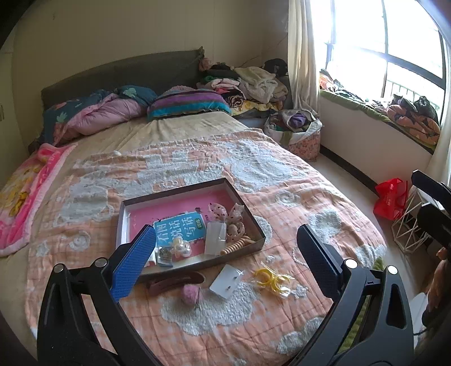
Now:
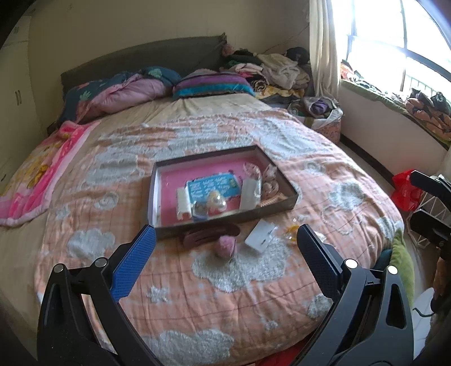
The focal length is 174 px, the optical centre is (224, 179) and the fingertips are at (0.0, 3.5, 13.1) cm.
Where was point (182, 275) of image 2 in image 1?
[152, 319]
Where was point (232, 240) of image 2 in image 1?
[195, 289]
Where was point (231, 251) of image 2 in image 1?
[195, 299]
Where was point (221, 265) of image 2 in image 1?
[187, 310]
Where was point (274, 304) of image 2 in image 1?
[241, 346]
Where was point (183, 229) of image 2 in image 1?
[149, 278]
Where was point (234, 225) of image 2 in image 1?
[197, 273]
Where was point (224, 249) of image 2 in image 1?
[188, 298]
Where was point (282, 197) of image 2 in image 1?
[248, 240]
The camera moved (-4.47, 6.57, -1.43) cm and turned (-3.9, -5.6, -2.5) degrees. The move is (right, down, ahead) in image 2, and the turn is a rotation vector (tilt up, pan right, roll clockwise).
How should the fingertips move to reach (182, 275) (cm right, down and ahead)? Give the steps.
In image 1: (152, 319)
Lens distortion: too large to triangulate
Estimated depth ~ 25.2 cm
Right of the camera ~ -7.1 cm
Down from the camera ~ 16.1 cm
Offset = (right, down, depth) - fingertips = (-7.1, 16.1, 25.2) - (0.0, 3.5, 13.1) = (-7.1, 12.6, 12.1) cm
Would closing now pinch that exact spot? no
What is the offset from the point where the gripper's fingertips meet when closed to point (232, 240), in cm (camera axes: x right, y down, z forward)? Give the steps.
In image 1: (195, 289)
Lens distortion: too large to triangulate
Estimated depth ~ 28.1 cm
Right of the camera ~ 1.2 cm
Down from the camera ~ 10.4 cm
Offset = (right, down, depth) - fingertips = (1.2, 10.4, 28.1) - (0.0, 3.5, 13.1) = (1.2, 6.9, 15.0) cm
Would closing now pinch that exact spot? no
